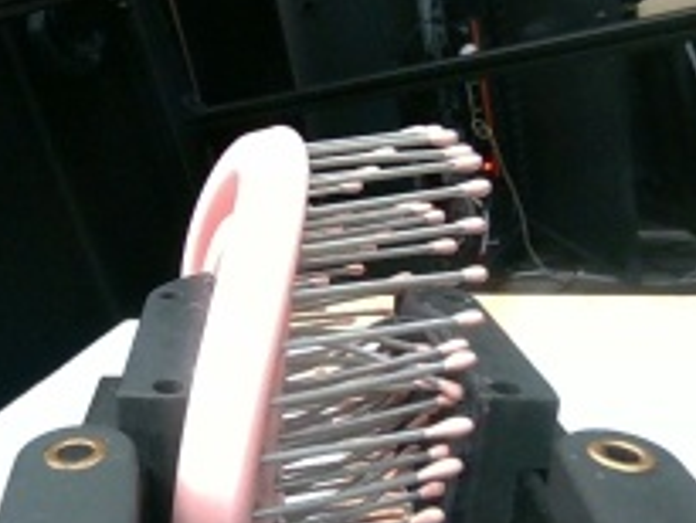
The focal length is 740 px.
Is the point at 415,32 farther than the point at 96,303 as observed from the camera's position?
Yes

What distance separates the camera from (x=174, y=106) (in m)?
1.542

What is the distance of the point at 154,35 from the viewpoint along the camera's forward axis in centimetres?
149.3

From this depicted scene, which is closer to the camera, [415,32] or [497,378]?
[497,378]

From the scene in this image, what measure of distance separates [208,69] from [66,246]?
0.476 m

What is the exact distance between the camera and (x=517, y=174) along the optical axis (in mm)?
2099

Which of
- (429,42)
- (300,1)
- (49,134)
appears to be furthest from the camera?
(429,42)

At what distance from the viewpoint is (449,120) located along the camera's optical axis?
6.982 feet

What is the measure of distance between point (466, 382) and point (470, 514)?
0.015m

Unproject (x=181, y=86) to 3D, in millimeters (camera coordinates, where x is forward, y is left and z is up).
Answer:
(1554, 355, 368)

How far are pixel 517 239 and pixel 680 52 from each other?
640 mm

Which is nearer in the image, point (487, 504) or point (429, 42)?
point (487, 504)

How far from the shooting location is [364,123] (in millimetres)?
1721

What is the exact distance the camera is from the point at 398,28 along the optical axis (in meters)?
2.098

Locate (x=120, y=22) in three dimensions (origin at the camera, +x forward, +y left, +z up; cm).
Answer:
(151.9, 47.5, 49.7)

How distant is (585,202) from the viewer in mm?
1857

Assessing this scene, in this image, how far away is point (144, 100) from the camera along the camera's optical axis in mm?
1558

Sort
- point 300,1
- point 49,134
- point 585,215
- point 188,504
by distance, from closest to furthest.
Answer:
point 188,504 < point 49,134 < point 300,1 < point 585,215

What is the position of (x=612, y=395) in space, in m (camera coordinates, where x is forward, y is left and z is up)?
(0.417, -0.141, -0.073)

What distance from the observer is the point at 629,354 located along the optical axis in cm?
45.4

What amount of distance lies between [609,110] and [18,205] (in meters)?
1.252

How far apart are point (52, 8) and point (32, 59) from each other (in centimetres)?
10.5
